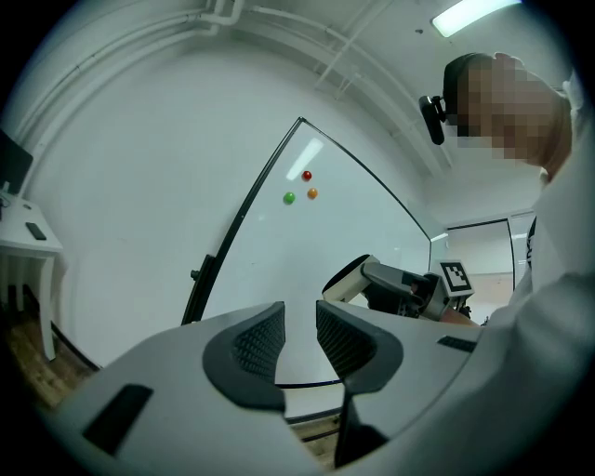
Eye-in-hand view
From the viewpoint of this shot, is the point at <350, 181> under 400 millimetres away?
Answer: No
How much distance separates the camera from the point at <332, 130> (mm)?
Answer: 1067 millimetres
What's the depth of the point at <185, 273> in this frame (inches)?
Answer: 10.3 inches
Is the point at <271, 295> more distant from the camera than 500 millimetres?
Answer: No
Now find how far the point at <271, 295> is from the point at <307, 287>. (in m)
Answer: 0.103 metres
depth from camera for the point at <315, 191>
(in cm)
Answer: 41.8 centimetres
